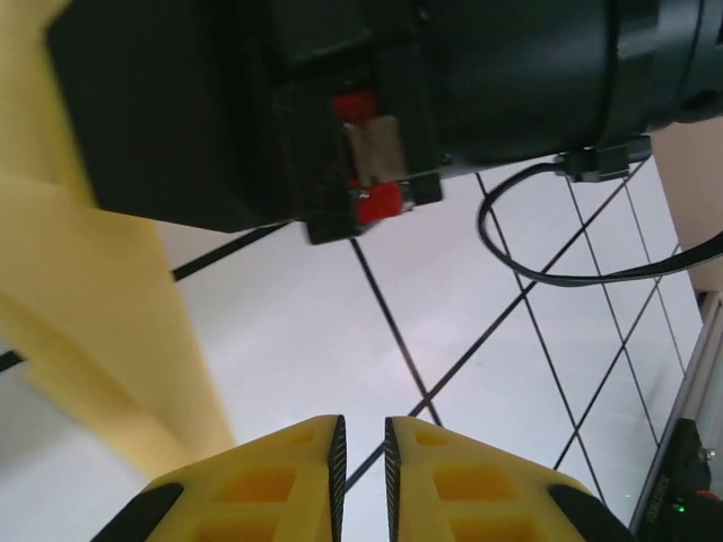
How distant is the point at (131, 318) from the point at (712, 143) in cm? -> 57.3
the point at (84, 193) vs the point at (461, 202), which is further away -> point at (461, 202)
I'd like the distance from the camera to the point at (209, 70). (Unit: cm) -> 8.2
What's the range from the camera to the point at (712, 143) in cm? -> 46.7
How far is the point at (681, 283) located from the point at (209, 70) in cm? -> 51.4
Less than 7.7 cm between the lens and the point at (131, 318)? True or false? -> false
